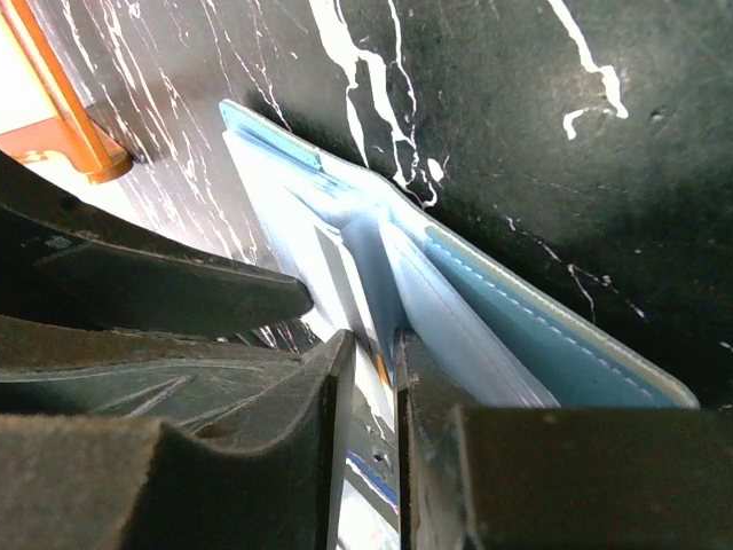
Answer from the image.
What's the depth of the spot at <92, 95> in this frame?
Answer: Roughly 417 mm.
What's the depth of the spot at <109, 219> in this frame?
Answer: Roughly 166 mm.
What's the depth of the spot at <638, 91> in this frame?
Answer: Roughly 60 mm.
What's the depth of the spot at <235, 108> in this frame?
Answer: Roughly 163 mm.
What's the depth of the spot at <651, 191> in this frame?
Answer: Roughly 65 mm.
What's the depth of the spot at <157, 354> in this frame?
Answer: Roughly 141 mm.
